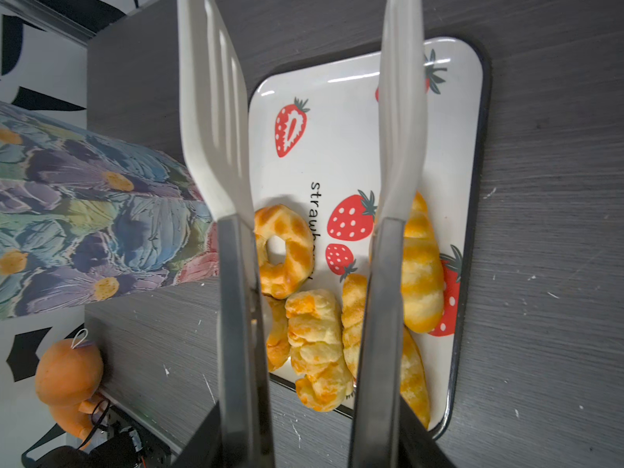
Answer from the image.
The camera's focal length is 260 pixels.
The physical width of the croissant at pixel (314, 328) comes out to 5.5 cm.
